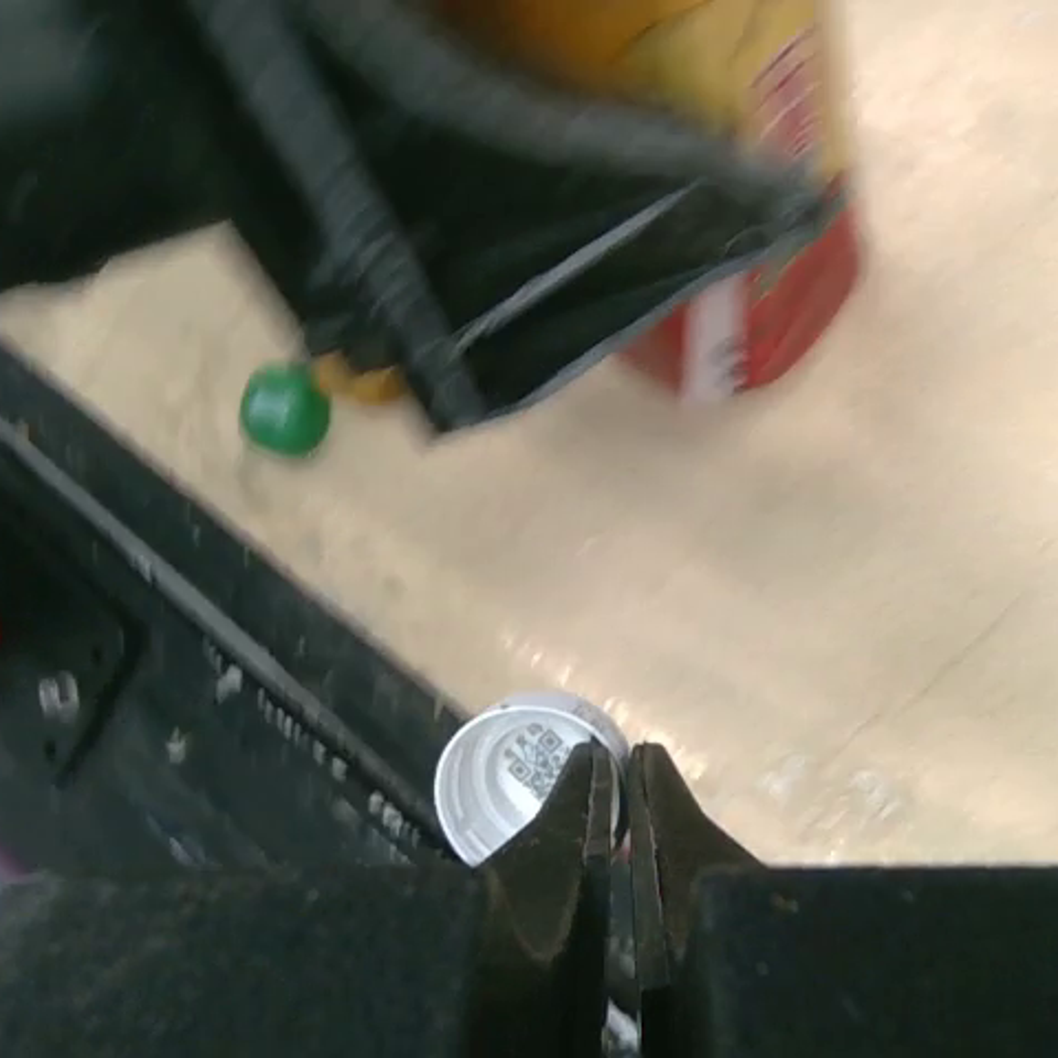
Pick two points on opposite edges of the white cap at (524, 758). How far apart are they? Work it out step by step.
Real span ≈ 3.0 cm
Opposite edges: (439, 815), (597, 710)
Span in the image = √((597 − 439)² + (815 − 710)²) = 190 px
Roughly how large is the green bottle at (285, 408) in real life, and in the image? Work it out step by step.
Real span ≈ 2.9 cm
Opposite edges: (285, 364), (285, 455)
Span in the image = 455 − 364 = 91 px
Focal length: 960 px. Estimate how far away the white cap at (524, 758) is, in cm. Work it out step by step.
Depth = focal length × real span / span in the image = 960 × 3.0 / 190 = 15.2 cm
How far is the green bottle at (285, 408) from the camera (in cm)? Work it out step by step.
Depth = focal length × real span / span in the image = 960 × 2.9 / 91 = 30.6 cm
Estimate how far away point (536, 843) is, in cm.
9.7
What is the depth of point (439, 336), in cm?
15.3
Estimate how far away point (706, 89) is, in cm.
15.8
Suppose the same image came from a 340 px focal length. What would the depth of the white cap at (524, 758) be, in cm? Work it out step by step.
Depth = focal length × real span / span in the image = 340 × 3.0 / 190 = 5.4 cm
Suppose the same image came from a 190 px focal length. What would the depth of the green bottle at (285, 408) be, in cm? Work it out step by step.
Depth = focal length × real span / span in the image = 190 × 2.9 / 91 = 6.1 cm
